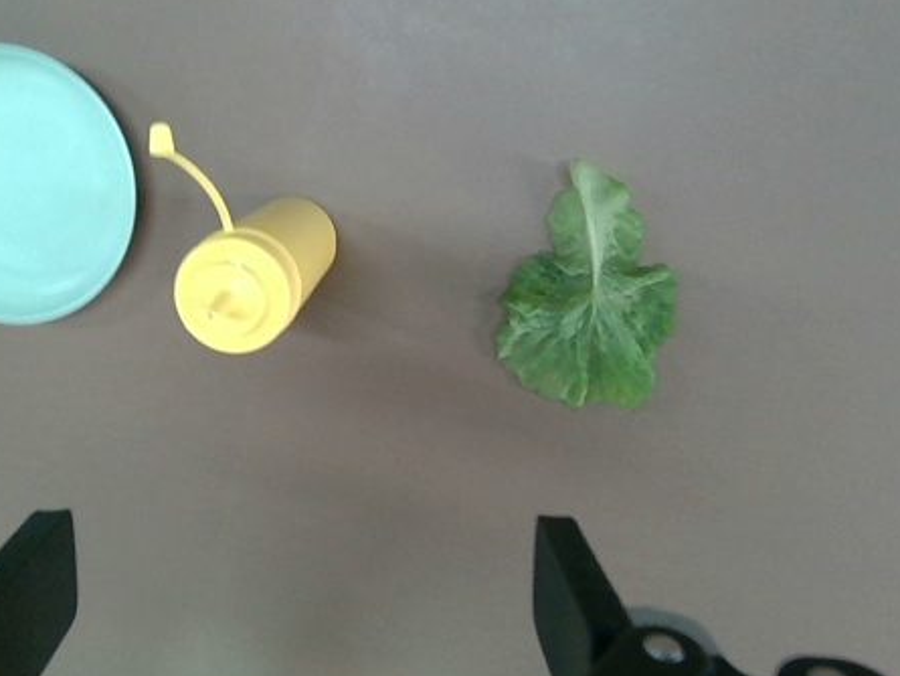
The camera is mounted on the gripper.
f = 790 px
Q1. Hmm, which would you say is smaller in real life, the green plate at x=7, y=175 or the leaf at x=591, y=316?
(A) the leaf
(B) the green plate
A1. A

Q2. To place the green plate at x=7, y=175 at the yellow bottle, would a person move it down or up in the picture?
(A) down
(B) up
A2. A

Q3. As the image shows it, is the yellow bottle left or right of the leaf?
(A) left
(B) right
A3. A

